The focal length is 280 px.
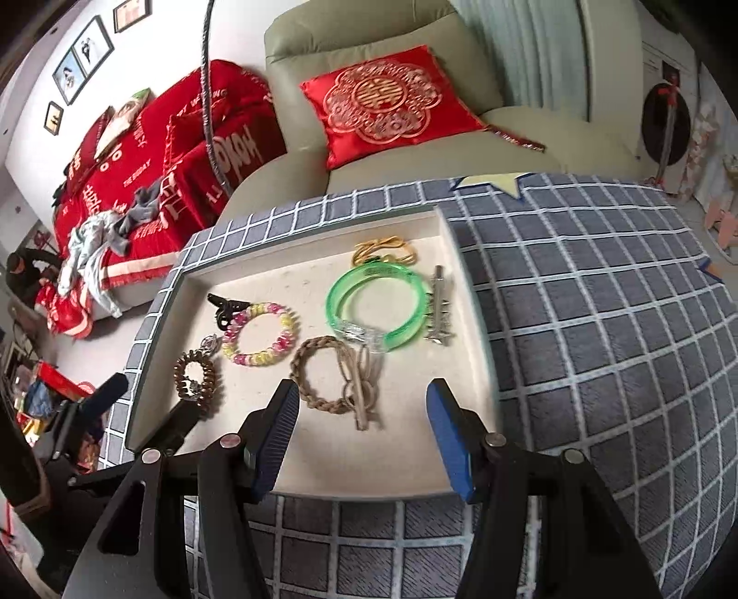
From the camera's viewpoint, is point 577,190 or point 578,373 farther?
point 577,190

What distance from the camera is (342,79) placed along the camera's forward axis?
58.9cm

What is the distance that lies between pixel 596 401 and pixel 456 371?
0.102m

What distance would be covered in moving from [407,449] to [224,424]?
14.1 centimetres

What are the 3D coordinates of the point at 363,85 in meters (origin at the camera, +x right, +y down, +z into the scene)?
(0.005, -0.613, 0.574)

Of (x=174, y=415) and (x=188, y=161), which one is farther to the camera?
(x=188, y=161)

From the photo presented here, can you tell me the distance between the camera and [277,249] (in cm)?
26.0

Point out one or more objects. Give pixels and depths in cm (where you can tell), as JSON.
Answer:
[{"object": "beaded bracelet", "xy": [258, 333]}, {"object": "braided bracelet", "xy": [322, 379]}, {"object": "hairpin", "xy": [362, 392], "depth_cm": 18.0}]

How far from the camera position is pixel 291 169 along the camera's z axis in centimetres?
61.0

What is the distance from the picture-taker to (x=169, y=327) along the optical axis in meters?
0.256

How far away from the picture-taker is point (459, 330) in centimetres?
18.7

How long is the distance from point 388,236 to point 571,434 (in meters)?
0.214

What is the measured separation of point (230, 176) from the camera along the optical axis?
0.793 metres

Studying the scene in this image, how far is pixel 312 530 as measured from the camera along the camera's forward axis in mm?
137

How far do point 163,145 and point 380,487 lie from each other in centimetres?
167.8

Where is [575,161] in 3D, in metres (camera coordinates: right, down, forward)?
(0.418, -0.299, 0.373)

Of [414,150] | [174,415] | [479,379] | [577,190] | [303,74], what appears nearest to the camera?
[174,415]

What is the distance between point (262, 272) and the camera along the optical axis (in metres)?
0.283
